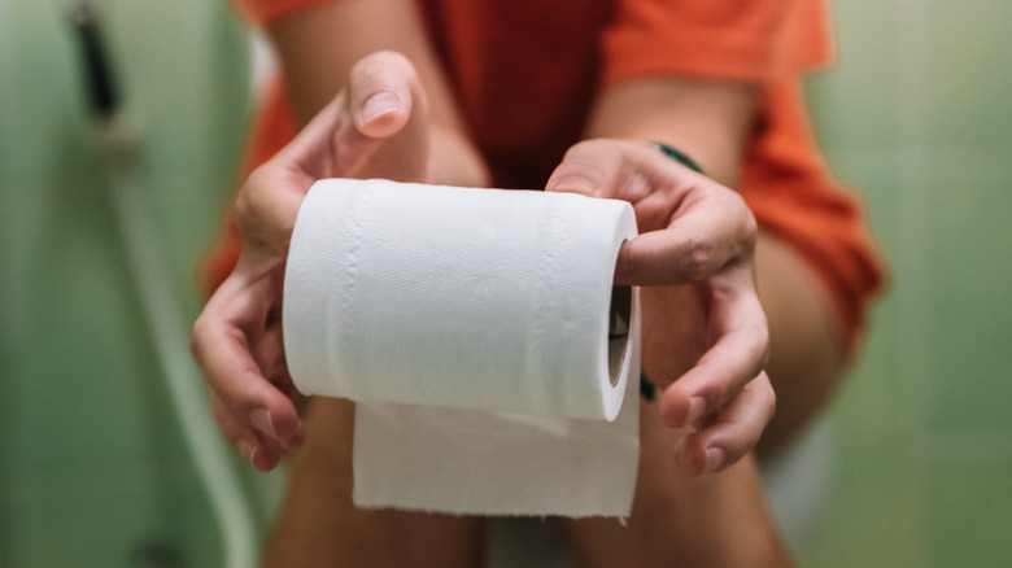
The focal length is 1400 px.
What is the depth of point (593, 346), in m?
0.406
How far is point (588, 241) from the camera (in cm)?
40.3
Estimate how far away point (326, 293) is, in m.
0.410
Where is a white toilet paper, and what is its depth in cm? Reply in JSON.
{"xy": [470, 343], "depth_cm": 40.6}
